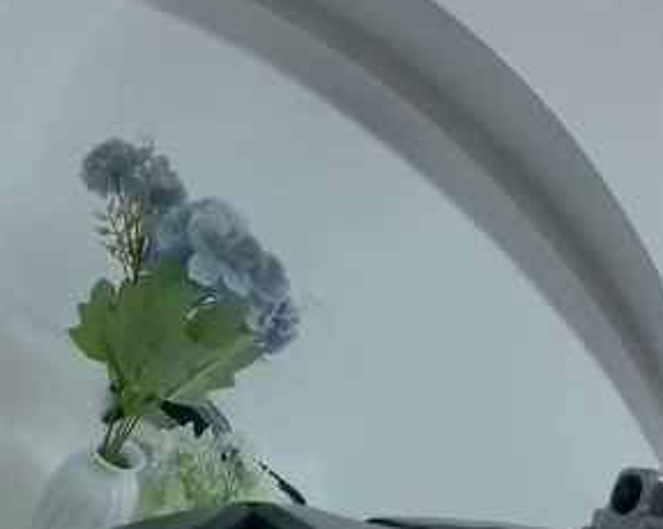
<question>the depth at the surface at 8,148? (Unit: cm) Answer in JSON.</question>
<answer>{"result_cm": 41.3}</answer>
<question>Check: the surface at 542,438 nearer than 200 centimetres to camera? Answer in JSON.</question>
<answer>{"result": true}</answer>
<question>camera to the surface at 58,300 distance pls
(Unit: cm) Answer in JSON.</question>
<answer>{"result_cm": 44.8}</answer>
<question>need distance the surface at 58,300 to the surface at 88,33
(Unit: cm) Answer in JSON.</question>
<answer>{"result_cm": 46.0}</answer>
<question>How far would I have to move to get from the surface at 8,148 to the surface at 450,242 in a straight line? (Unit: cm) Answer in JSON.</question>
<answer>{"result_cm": 76.4}</answer>
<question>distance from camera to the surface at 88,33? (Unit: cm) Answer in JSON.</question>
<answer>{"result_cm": 46.1}</answer>
